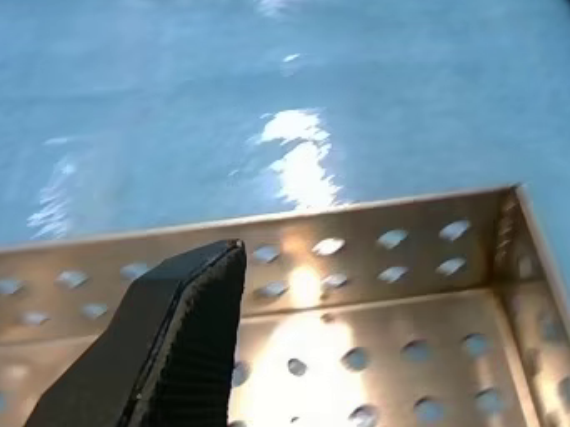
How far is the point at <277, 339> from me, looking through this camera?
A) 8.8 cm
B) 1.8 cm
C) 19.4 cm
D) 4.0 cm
C
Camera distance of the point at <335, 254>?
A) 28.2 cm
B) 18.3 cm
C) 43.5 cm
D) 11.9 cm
B
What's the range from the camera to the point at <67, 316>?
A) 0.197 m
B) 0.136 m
A
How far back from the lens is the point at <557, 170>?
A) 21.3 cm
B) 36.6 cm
A
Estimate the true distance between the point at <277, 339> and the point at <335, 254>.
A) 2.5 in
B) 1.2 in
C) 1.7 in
B
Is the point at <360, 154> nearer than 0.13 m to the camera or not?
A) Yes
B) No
B
